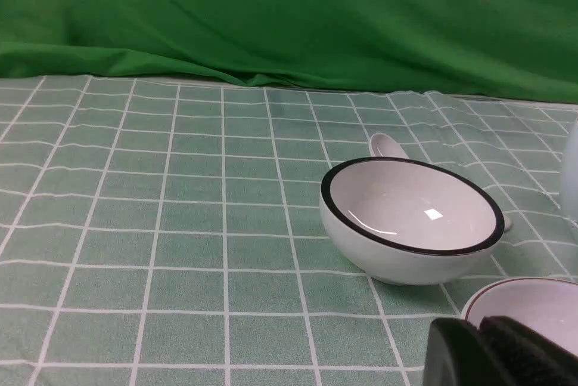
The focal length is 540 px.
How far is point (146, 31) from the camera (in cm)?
59.4
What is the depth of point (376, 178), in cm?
38.1
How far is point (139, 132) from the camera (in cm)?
49.4
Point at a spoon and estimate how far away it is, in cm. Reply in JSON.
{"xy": [384, 147], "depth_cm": 47.6}
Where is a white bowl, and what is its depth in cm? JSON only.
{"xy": [413, 222], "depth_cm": 37.0}
